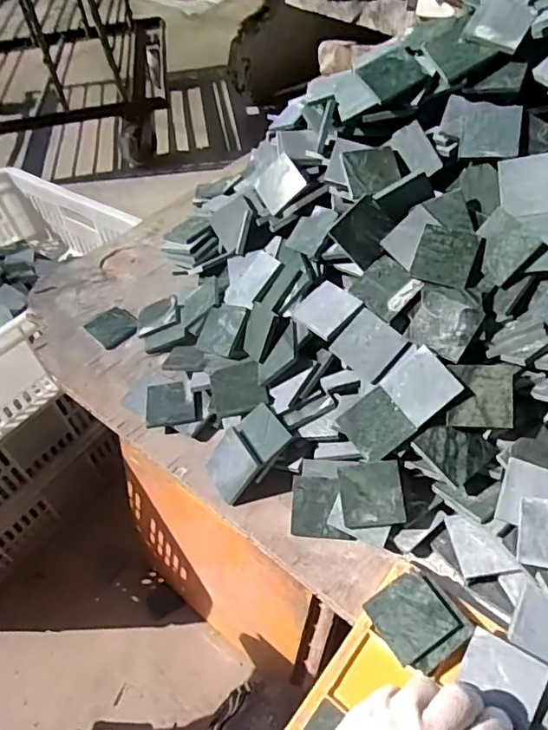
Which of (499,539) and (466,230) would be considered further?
(466,230)

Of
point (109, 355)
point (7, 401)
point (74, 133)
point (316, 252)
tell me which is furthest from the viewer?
point (74, 133)

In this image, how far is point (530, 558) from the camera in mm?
406

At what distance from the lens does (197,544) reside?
770mm

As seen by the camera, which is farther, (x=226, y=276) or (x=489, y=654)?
(x=226, y=276)

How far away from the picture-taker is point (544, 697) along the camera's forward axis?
0.353 meters

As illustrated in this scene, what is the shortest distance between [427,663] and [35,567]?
793 millimetres

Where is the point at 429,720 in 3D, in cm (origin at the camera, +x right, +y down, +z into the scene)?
(9.1, 20.8, 32.0)

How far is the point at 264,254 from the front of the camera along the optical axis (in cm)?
58.6

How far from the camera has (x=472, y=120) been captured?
48.1 centimetres

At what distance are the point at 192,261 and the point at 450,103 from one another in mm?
336

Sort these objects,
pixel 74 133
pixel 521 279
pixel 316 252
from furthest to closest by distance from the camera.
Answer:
pixel 74 133 > pixel 316 252 > pixel 521 279

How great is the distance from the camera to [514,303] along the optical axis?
47.2 cm

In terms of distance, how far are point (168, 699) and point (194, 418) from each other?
0.557 meters

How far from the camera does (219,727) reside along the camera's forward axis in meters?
0.442

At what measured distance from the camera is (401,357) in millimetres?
470

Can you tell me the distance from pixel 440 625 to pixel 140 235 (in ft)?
1.981

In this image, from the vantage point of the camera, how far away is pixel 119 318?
64.5 cm

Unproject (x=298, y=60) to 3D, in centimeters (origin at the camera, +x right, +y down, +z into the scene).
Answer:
(7.1, -87.0, 156.4)

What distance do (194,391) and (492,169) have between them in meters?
0.343

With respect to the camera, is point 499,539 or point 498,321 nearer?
point 499,539

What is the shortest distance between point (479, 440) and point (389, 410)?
77 millimetres

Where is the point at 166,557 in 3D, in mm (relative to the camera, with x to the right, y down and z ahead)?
(-173, 309, 880)
